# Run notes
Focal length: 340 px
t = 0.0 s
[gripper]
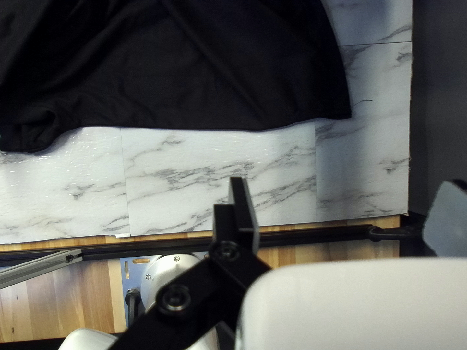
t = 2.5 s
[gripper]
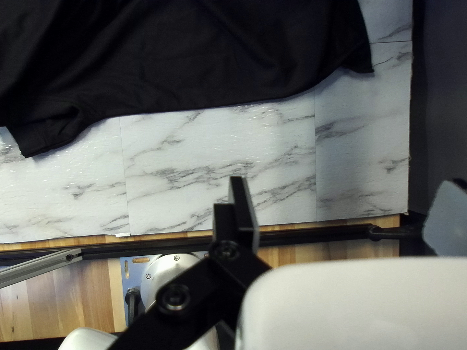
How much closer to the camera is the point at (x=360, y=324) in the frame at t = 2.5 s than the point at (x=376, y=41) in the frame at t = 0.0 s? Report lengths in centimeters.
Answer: 49.1 cm
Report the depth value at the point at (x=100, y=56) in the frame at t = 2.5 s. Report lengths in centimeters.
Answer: 49.5 cm
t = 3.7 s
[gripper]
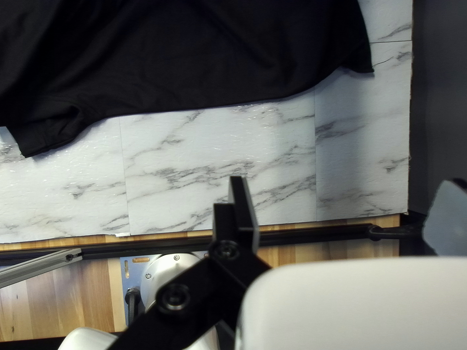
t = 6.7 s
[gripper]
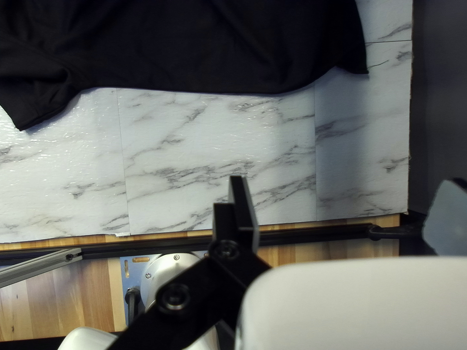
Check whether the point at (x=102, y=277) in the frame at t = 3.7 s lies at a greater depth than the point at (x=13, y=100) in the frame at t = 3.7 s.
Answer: Yes
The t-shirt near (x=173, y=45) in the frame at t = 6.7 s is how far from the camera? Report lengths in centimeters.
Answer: 51.0 cm
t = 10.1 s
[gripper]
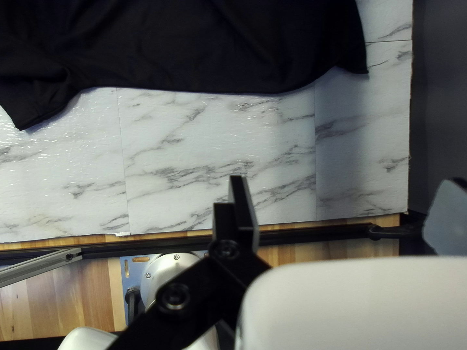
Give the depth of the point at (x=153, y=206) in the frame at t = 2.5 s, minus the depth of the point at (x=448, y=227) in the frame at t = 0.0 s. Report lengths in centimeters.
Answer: 39.7 cm
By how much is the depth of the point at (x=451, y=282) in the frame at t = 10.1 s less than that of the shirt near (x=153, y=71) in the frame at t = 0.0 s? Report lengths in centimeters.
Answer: 43.6 cm
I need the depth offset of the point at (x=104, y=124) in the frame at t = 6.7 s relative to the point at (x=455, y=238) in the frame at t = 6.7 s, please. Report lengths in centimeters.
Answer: 37.0 cm
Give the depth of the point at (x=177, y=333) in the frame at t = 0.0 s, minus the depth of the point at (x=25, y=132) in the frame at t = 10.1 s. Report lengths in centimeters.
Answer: -40.6 cm
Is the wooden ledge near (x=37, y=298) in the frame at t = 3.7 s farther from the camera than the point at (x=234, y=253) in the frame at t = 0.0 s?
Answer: Yes
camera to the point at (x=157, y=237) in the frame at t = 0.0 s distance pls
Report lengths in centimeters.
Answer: 55.3 cm
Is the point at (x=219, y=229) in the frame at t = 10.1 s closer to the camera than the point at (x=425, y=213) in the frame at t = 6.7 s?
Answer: Yes
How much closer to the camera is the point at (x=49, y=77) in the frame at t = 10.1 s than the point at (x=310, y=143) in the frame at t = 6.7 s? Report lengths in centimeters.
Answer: 8.3 cm
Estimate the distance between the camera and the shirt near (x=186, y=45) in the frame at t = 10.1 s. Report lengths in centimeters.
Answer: 51.3 cm
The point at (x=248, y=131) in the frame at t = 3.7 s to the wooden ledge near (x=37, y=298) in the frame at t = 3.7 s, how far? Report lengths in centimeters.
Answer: 44.7 cm
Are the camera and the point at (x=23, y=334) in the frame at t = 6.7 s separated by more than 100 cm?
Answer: No
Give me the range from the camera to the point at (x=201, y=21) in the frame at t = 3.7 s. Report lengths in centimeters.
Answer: 51.1 cm
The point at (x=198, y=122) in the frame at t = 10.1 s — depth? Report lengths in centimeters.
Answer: 53.3 cm
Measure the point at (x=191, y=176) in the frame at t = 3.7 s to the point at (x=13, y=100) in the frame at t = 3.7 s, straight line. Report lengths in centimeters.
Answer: 28.9 cm
